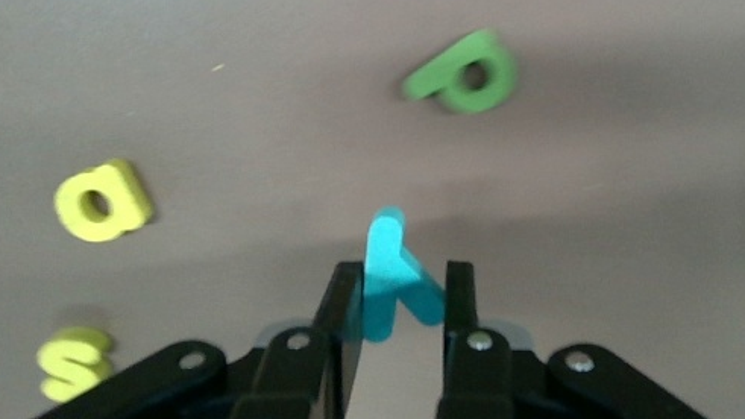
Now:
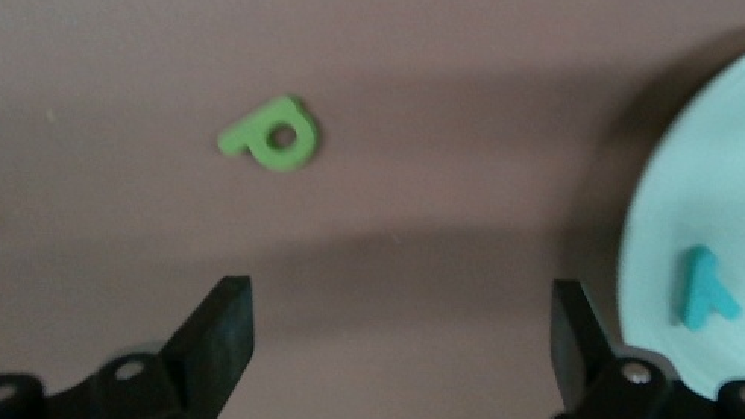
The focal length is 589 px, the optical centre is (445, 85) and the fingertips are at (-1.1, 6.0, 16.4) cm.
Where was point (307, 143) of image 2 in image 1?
[507, 81]
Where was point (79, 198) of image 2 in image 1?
[252, 155]
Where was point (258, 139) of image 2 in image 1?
[449, 81]
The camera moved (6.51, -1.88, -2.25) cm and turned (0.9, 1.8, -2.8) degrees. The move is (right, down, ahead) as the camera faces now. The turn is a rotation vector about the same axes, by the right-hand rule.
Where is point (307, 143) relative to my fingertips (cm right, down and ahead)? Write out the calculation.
Same point in image 1: (507, 81)
Lens distortion: small
Without the rotation = (507, 81) rotated by (-0.9, -1.8, 2.8) degrees = (488, 93)
Disparity in x = 488 - 307 = 181 px
Pixels from centre = 488 - 445 = 43 px
Depth = (focal length * move right - pixels from centre * move ahead) / disparity = (589 * 6.51 - 43 * (-2.25)) / 181 = (3834.39 - (-96.75)) / 181 = 3931.14 / 181 = 21.7 cm
Right of the camera = (x - centre x) * depth / focal length = (307 - 445) * 21.7 / 589 = -5.1 cm
Down from the camera = (y - centre y) * depth / focal length = (143 - 85) * 21.7 / 589 = 2.1 cm
From the fingertips = (right, down, depth) - fingertips = (-5.1, 2.1, 21.7) - (-1.1, 6.0, 16.4) = (-4.0, -3.9, 5.3) cm
Would the fingertips close on that exact spot? no
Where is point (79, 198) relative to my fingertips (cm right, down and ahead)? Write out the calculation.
Same point in image 1: (252, 155)
Lens distortion: small
Without the rotation = (252, 155) rotated by (-0.9, -1.8, 2.8) degrees = (227, 155)
Disparity in x = 227 - 79 = 148 px
Pixels from centre = 227 - 445 = -218 px
Depth = (focal length * move right - pixels from centre * move ahead) / disparity = (589 * 6.51 - (-218) * (-2.25)) / 148 = (3834.39 - 490.5) / 148 = 3343.89 / 148 = 22.6 cm
Right of the camera ~ -14.2 cm
Down from the camera ~ 4.4 cm
From the fingertips = (right, down, depth) - fingertips = (-14.2, 4.4, 22.6) - (-1.1, 6.0, 16.4) = (-13.1, -1.6, 6.2) cm
Would the fingertips close on that exact spot? no
